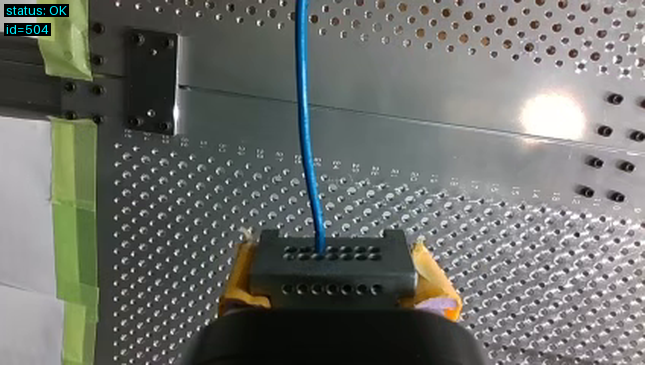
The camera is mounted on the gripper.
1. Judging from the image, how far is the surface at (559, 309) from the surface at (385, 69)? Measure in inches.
about 12.3 in
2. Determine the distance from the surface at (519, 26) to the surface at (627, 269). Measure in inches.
about 10.6 in
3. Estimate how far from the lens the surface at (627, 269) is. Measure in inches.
about 18.5 in
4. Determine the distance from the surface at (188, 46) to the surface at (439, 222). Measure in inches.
about 12.1 in
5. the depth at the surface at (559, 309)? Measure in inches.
about 19.2 in
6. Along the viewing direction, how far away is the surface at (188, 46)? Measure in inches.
about 17.7 in
